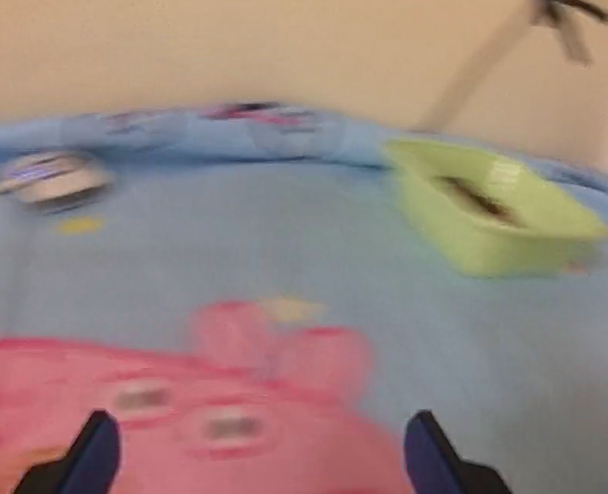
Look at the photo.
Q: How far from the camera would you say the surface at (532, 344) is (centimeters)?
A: 28.4 centimeters
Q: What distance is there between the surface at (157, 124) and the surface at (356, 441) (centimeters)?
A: 30.1 centimeters
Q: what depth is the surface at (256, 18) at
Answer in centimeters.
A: 39.8 centimeters
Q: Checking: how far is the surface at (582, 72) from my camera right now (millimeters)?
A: 547 millimeters
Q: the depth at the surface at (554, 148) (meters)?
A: 0.604 meters
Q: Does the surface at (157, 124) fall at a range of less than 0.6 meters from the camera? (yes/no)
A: yes
